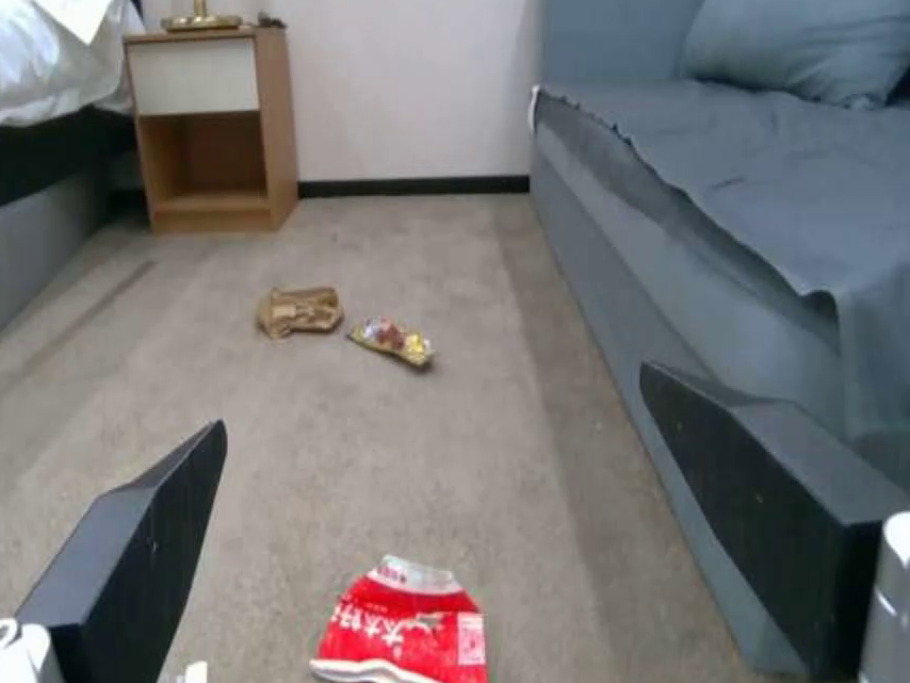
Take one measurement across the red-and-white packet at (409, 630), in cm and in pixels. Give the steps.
Actual size ~ 15.3 cm
Edges: (333, 610), (486, 652)
Apparent size = sqrt((486 - 333)**2 + (652 - 610)**2) = 159 px
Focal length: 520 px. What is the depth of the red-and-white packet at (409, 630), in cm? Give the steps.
Depth = focal length * actual size / apparent size = 520 * 15.3 / 159 = 50.0 cm
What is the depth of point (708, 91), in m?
1.07
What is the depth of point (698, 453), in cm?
10.7
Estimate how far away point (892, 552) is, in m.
0.07
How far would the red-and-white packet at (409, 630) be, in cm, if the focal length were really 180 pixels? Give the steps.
Depth = focal length * actual size / apparent size = 180 * 15.3 / 159 = 17.3 cm
